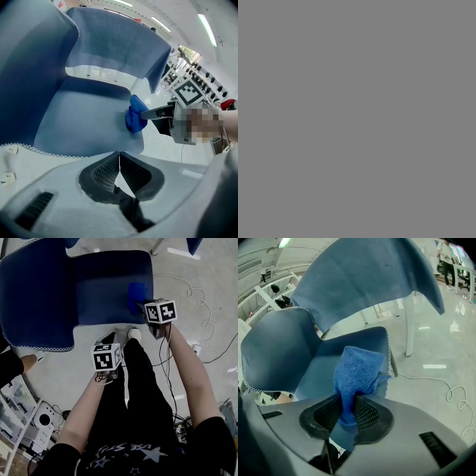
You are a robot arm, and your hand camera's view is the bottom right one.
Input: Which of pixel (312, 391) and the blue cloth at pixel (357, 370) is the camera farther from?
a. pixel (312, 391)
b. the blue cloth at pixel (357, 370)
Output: a
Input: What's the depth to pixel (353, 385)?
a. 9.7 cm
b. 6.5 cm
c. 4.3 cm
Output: a
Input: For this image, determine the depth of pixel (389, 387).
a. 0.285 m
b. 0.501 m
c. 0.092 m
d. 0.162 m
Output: b
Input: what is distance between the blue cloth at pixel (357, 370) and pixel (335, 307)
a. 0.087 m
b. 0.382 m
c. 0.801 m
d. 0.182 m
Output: b
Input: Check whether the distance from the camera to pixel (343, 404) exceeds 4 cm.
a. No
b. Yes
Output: b
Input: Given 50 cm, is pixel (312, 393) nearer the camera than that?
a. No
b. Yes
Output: b
